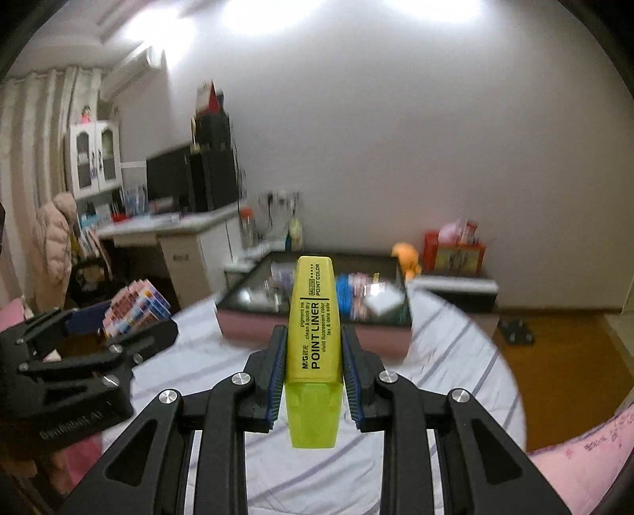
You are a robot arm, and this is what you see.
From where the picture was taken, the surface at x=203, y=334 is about 13.9 in away.
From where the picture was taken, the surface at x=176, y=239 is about 42.8 in away.
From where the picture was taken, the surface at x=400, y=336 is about 11.2 in away.
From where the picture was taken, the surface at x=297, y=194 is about 55.2 in away.
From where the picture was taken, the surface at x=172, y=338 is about 4.9 in away.
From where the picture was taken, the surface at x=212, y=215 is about 46.7 in away.
